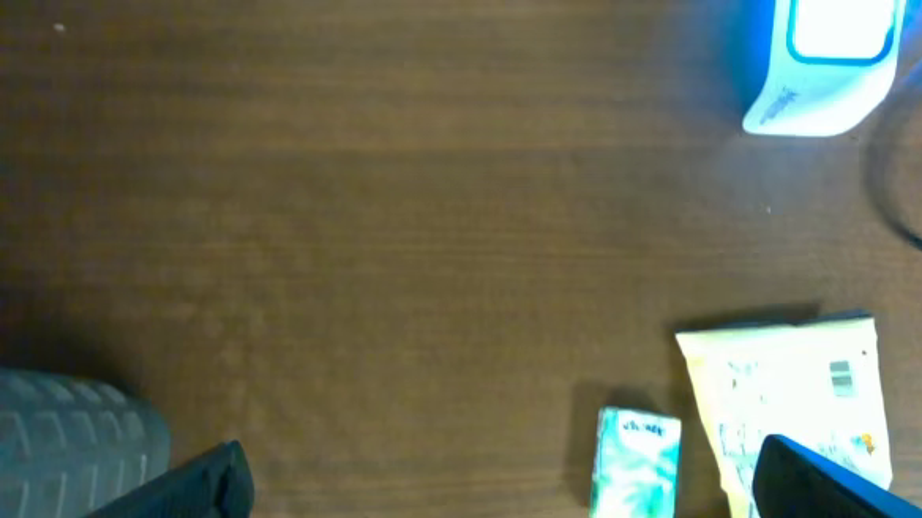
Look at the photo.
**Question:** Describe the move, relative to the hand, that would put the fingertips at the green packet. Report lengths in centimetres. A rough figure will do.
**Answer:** right by 8; down by 20; forward by 17

